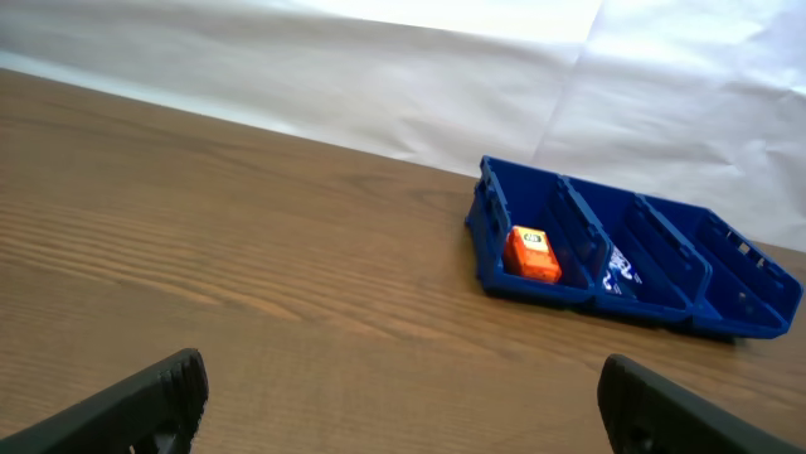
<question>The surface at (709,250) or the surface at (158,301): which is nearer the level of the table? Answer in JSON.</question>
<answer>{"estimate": "surface at (158,301)"}</answer>
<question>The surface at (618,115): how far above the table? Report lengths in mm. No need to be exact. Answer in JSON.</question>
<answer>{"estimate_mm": 144}</answer>
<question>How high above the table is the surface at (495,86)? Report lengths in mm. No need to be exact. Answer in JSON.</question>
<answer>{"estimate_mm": 140}</answer>
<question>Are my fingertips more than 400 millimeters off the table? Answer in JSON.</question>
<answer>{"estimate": false}</answer>
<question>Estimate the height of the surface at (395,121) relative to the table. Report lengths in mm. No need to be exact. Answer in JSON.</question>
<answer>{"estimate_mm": 61}</answer>
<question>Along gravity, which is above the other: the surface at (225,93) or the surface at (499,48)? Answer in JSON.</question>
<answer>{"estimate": "surface at (499,48)"}</answer>
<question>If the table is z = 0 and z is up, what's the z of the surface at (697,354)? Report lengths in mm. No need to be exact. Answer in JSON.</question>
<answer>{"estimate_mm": 0}</answer>
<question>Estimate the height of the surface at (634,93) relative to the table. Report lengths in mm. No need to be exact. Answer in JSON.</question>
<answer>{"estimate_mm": 176}</answer>
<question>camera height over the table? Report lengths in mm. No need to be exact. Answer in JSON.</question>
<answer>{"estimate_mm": 246}</answer>
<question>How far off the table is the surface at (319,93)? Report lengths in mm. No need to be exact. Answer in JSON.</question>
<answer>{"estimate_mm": 74}</answer>
